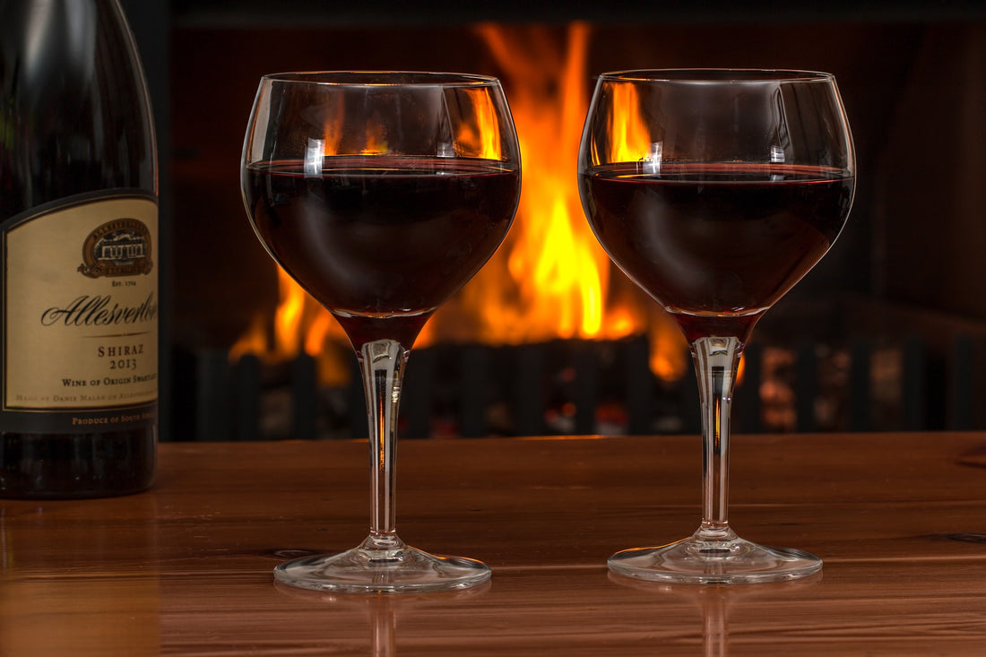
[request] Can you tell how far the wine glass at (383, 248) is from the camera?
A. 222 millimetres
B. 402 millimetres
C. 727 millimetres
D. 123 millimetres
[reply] C. 727 millimetres
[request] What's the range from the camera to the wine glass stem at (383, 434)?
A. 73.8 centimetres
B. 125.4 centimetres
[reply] A. 73.8 centimetres
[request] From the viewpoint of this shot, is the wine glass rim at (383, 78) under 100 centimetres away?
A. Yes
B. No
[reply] A. Yes
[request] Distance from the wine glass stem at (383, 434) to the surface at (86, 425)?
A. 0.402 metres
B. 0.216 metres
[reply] B. 0.216 metres
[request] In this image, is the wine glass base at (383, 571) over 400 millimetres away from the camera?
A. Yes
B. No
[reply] A. Yes
